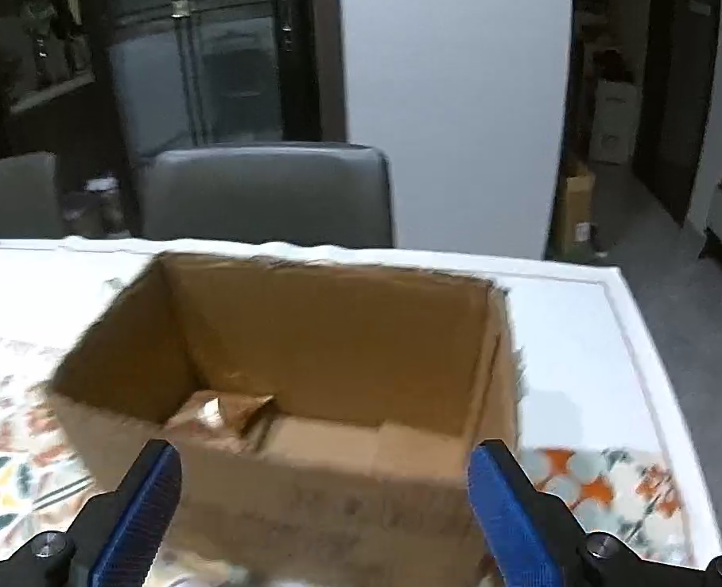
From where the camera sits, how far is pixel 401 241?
4.871ft

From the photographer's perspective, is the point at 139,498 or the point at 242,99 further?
the point at 242,99

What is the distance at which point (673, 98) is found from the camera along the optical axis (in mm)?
2341

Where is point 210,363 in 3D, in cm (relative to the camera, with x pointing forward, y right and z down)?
(37.4, -11.9, 5.6)

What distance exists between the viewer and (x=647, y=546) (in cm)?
27.9

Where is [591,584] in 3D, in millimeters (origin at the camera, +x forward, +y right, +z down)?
(70, 43, 51)

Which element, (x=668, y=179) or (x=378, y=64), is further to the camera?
(x=668, y=179)

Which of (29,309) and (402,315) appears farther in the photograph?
(29,309)

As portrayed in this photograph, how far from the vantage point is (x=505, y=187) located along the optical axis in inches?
52.79

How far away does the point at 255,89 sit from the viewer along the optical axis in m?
1.379

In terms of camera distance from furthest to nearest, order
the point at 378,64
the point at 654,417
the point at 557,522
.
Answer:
the point at 378,64
the point at 654,417
the point at 557,522

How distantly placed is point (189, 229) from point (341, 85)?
0.749m

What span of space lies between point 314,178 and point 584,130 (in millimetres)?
3064

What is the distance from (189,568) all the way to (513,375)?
244 mm

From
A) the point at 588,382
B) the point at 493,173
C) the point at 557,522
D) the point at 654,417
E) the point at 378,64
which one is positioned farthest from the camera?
the point at 493,173

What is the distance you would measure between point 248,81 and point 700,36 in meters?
2.369

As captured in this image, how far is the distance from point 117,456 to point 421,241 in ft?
4.332

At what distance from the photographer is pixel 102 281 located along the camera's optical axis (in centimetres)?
58.3

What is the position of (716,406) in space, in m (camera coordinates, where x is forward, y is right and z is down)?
(1.279, 1.183, 0.353)

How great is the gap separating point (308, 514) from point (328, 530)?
0.054 feet

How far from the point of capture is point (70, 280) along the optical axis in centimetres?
58.9

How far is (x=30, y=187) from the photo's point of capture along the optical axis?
0.774 meters

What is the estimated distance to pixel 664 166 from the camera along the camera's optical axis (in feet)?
8.334
